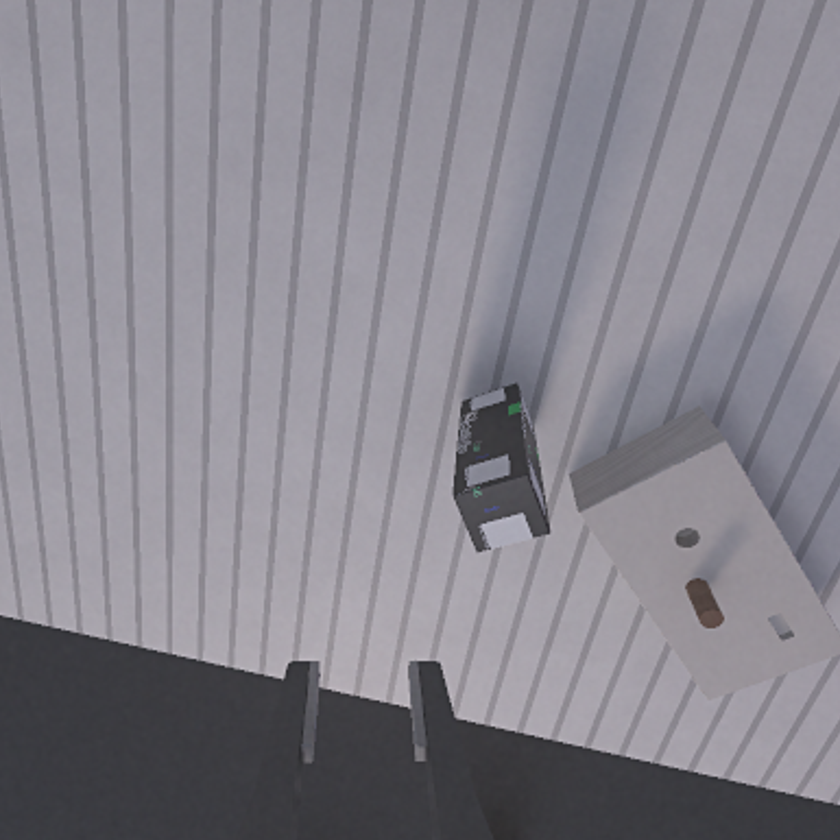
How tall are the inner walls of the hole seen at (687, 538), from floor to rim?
1.2 cm
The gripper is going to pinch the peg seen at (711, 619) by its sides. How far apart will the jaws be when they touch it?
1.3 cm
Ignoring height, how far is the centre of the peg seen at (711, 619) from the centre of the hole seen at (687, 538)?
3.7 cm
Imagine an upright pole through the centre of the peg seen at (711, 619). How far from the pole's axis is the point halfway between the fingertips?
21.9 cm
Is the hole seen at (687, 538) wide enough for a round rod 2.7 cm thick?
no
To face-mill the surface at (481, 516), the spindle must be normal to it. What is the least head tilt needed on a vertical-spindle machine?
0 deg
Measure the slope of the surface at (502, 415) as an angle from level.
90 deg
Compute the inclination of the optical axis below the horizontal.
66 deg
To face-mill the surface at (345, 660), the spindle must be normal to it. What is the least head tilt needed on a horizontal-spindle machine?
90 deg
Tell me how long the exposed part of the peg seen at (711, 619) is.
3.0 cm
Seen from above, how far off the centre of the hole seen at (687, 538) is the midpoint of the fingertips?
18.8 cm
